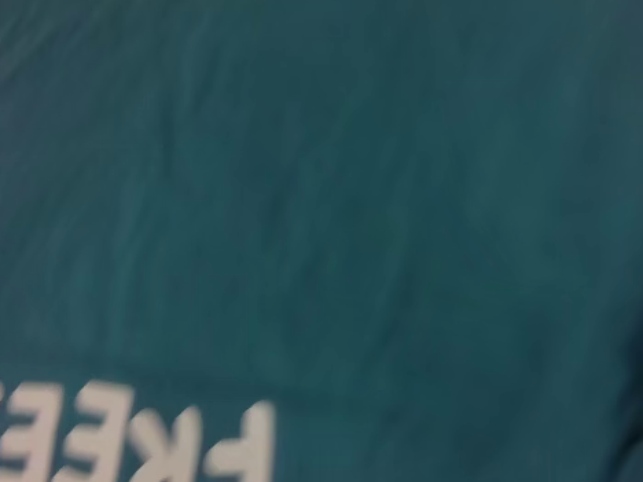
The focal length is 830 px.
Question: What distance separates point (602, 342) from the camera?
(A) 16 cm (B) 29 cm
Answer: B

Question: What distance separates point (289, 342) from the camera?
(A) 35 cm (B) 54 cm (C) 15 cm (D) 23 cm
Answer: A

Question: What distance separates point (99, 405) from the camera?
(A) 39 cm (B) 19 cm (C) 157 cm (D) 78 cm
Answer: A

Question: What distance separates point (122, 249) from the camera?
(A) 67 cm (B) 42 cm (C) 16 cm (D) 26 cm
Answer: B

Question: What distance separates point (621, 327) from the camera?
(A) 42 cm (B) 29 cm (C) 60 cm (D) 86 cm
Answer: B

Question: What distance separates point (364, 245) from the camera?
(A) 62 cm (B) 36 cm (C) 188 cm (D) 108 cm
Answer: B

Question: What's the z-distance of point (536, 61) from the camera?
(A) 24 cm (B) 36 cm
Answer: B

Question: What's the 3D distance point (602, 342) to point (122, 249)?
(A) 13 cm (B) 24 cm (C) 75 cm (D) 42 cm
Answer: B

